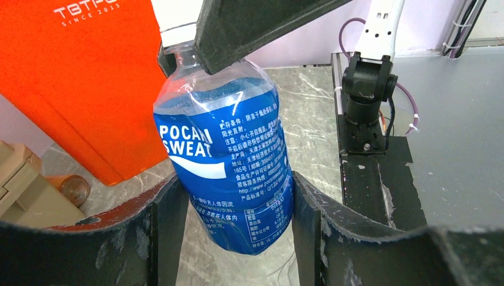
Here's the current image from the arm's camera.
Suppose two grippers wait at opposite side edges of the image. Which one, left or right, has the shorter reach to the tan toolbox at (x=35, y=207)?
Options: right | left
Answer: left
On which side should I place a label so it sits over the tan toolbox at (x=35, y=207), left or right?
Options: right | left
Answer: left
